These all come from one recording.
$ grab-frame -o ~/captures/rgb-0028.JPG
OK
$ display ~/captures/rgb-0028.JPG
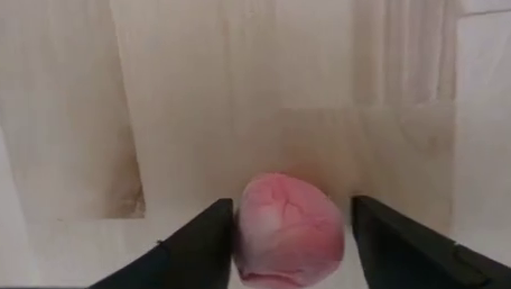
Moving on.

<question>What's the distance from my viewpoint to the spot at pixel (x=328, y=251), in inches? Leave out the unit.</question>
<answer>3.2</answer>
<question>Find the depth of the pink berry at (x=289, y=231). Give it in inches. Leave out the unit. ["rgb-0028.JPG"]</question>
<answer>3.1</answer>
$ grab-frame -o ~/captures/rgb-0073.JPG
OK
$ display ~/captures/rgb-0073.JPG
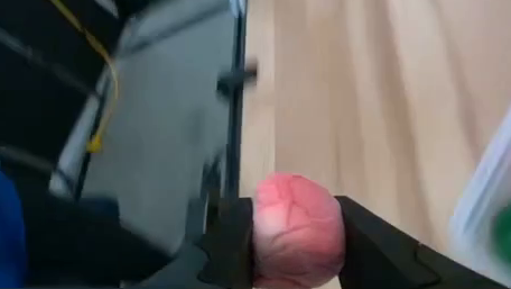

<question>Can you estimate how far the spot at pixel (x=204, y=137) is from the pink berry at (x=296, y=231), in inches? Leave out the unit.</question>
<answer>13.7</answer>
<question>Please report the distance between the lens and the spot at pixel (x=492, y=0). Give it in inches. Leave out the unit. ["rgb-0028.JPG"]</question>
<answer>3.0</answer>
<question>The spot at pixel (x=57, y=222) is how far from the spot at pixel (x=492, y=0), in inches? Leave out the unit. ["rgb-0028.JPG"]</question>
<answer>4.7</answer>
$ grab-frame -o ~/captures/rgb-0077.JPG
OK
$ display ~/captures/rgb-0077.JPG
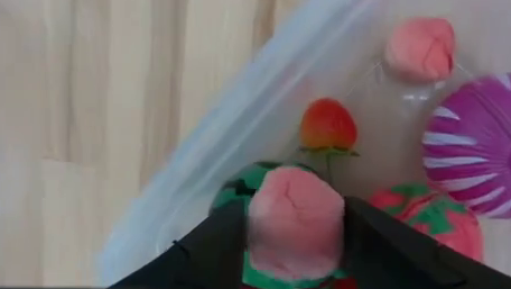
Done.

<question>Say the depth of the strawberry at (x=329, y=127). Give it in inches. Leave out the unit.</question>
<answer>5.7</answer>
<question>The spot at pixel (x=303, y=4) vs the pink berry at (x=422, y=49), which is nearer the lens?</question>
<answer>pink berry at (x=422, y=49)</answer>
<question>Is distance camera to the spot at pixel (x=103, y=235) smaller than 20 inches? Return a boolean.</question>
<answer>True</answer>
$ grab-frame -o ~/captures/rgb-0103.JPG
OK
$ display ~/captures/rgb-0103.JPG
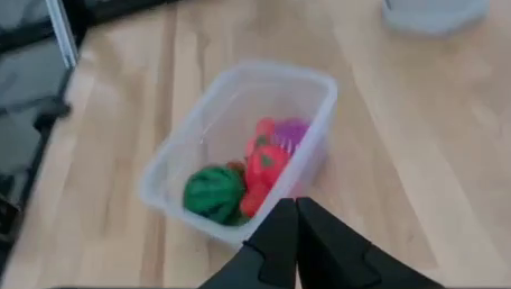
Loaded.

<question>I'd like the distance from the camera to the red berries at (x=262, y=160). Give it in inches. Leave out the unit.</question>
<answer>11.9</answer>
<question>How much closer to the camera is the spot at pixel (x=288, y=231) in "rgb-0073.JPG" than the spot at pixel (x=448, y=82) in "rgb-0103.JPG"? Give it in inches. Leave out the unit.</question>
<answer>11.7</answer>
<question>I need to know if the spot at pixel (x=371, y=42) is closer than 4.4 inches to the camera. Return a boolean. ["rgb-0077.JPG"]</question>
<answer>False</answer>
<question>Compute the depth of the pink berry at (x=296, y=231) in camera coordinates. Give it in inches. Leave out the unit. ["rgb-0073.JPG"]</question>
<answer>3.3</answer>
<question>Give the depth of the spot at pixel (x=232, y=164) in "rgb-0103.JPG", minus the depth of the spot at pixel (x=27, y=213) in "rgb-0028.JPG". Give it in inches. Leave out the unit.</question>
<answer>9.1</answer>
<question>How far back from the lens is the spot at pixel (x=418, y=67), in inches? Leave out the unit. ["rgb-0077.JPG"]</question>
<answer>5.6</answer>
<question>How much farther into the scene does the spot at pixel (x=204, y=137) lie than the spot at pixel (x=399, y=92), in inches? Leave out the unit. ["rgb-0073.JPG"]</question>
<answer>4.4</answer>
